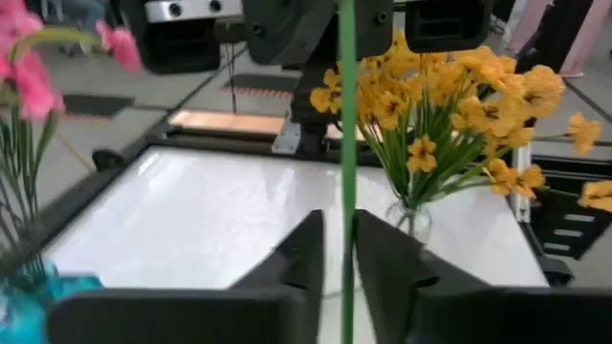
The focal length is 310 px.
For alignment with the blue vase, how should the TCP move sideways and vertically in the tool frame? 10.7 inches left, then 6.1 inches down.
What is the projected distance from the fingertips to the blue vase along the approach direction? Roughly 5.0 inches.
